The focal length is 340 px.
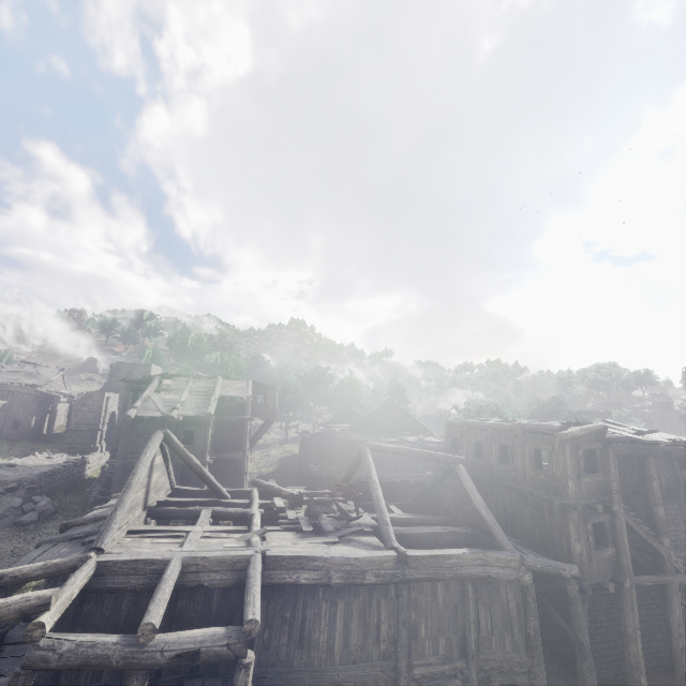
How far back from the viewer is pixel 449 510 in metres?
16.9

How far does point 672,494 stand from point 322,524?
1835cm

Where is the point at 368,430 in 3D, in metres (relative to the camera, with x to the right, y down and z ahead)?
(2.27, 7.89, 30.97)

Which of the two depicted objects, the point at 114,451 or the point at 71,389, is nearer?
the point at 114,451

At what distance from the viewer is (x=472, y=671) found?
11.0 meters

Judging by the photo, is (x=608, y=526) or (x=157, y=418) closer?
(x=608, y=526)

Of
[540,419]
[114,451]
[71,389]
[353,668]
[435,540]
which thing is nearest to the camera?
[353,668]

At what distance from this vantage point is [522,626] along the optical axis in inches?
463

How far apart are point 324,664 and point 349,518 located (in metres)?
4.54

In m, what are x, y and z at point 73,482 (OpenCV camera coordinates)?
(-21.34, 11.07, 27.16)

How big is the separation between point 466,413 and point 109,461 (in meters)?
31.2

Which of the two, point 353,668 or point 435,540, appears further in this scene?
point 435,540

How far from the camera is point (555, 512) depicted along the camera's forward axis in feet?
46.8

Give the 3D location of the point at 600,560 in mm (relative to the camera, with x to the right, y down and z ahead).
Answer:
(10117, 8518, 13461)

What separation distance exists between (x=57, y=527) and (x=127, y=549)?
1399 centimetres

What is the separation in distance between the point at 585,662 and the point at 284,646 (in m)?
10.5

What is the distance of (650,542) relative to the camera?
14.2 meters

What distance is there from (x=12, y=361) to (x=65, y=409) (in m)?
27.9

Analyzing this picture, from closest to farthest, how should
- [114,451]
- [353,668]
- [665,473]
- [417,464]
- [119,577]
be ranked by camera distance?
[119,577]
[353,668]
[665,473]
[114,451]
[417,464]

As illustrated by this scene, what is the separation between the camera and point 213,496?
60.4 ft

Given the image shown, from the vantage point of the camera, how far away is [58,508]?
2242 centimetres

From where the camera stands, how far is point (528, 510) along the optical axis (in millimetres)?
15578

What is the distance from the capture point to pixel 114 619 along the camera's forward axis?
9367 millimetres
